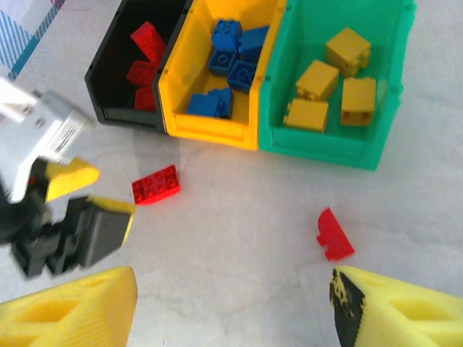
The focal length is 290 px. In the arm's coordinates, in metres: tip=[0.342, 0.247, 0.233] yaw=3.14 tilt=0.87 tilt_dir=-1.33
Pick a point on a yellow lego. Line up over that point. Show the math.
Yellow lego: pixel (348, 50)
Spot straight below the gripper: (291, 285)
Offset right in the picture ~ 0.089 m
Offset up in the picture ~ 0.243 m
Picture right, in the arm's axes = (cos(yaw), sin(yaw)) = (cos(3.14), sin(3.14)) = (-1.000, 0.002)
Picture up, in the arm's axes = (-sin(yaw), cos(yaw)) = (-0.002, -1.000)
Move = offset right * picture right + offset up * picture up = 0.089 * (-1.000, 0.002) + 0.243 * (-0.002, -1.000) = (-0.089, -0.243) m
Target = tip + move = (0.342, 0.247) + (-0.089, -0.243) = (0.253, 0.004) m
Length of the move = sqrt((-0.089)**2 + (-0.243)**2) = 0.259 m
Lined up before the move (within 0.02 m)? 0.259 >= 0.02, so no
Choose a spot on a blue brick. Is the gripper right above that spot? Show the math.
Blue brick: pixel (253, 39)
Spot straight below the gripper: (291, 285)
Offset right in the picture ~ -0.017 m
Offset up in the picture ~ 0.291 m
Picture right, in the arm's axes = (cos(yaw), sin(yaw)) = (cos(3.14), sin(3.14)) = (-1.000, 0.002)
Picture up, in the arm's axes = (-sin(yaw), cos(yaw)) = (-0.002, -1.000)
Move = offset right * picture right + offset up * picture up = -0.017 * (-1.000, 0.002) + 0.291 * (-0.002, -1.000) = (0.016, -0.291) m
Target = tip + move = (0.342, 0.247) + (0.016, -0.291) = (0.358, -0.044) m
Length of the move = sqrt(0.016**2 + (-0.291)**2) = 0.291 m
Lined up (within 0.02 m)? 0.291 >= 0.02, so no
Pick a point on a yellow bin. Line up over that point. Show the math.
Yellow bin: pixel (187, 76)
Spot straight below the gripper: (291, 285)
Offset right in the picture ~ -0.102 m
Offset up in the picture ~ 0.245 m
Picture right, in the arm's axes = (cos(yaw), sin(yaw)) = (cos(3.14), sin(3.14)) = (-1.000, 0.002)
Picture up, in the arm's axes = (-sin(yaw), cos(yaw)) = (-0.002, -1.000)
Move = offset right * picture right + offset up * picture up = -0.102 * (-1.000, 0.002) + 0.245 * (-0.002, -1.000) = (0.102, -0.245) m
Target = tip + move = (0.342, 0.247) + (0.102, -0.245) = (0.444, 0.002) m
Length of the move = sqrt(0.102**2 + (-0.245)**2) = 0.265 m
Lined up before the move (within 0.02 m)? 0.265 >= 0.02, so no
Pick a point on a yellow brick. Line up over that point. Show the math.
Yellow brick: pixel (315, 86)
Spot straight below the gripper: (291, 285)
Offset right in the picture ~ 0.049 m
Offset up in the picture ~ 0.203 m
Picture right, in the arm's axes = (cos(yaw), sin(yaw)) = (cos(3.14), sin(3.14)) = (-1.000, 0.002)
Picture up, in the arm's axes = (-sin(yaw), cos(yaw)) = (-0.002, -1.000)
Move = offset right * picture right + offset up * picture up = 0.049 * (-1.000, 0.002) + 0.203 * (-0.002, -1.000) = (-0.049, -0.203) m
Target = tip + move = (0.342, 0.247) + (-0.049, -0.203) = (0.293, 0.044) m
Length of the move = sqrt((-0.049)**2 + (-0.203)**2) = 0.209 m
Lined up before the move (within 0.02 m)? 0.209 >= 0.02, so no
